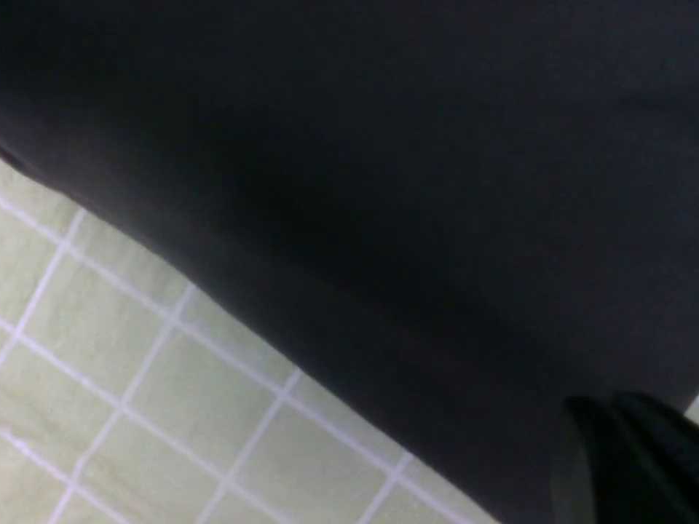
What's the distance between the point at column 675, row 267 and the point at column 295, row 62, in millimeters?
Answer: 127 mm
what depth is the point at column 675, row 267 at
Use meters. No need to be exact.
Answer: 0.19 m
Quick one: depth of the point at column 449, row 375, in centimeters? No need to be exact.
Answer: 21 cm
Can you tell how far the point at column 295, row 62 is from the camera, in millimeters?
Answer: 200 mm
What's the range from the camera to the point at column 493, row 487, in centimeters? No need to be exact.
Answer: 21 cm
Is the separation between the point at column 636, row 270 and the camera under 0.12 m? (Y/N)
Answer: N
